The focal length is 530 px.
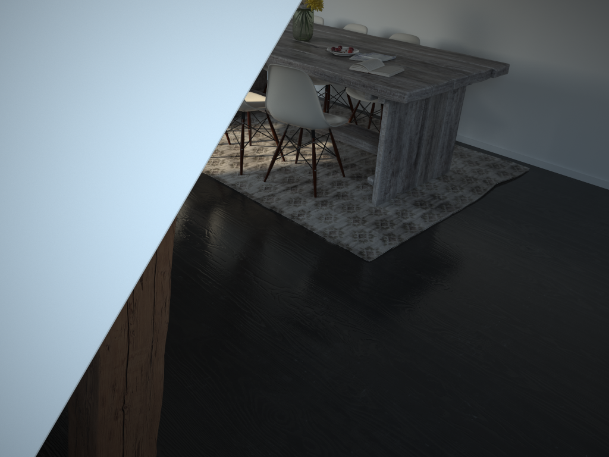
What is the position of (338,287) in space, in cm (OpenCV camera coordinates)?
(16, 28, 250)

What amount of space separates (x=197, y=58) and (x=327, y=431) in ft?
5.57

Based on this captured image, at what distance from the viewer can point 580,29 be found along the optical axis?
3.46m

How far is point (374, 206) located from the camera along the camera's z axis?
323 cm

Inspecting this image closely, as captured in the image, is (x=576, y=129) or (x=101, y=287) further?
(x=576, y=129)

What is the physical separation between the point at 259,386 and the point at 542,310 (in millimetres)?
1359

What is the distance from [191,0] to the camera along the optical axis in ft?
0.84

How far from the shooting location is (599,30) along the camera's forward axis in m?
3.38

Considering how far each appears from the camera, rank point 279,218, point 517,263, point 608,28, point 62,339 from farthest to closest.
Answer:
point 608,28, point 279,218, point 517,263, point 62,339

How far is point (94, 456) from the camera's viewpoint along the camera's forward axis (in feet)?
3.64

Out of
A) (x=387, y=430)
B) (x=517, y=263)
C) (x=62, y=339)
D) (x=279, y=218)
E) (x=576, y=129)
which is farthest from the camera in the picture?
(x=576, y=129)

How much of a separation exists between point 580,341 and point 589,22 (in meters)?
2.26

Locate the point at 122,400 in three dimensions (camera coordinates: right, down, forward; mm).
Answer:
(-376, 355, 1087)

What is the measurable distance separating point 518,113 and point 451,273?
6.19ft

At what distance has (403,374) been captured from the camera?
2.03 meters

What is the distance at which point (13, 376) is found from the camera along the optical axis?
0.88ft

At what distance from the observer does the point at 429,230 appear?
3019mm

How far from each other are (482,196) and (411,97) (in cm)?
109

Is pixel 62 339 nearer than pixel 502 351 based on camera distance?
Yes

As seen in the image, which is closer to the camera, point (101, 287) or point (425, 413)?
point (101, 287)

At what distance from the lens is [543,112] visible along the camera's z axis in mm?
3799

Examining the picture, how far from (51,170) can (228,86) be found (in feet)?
0.34

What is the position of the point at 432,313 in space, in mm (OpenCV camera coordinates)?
(570, 381, 2357)
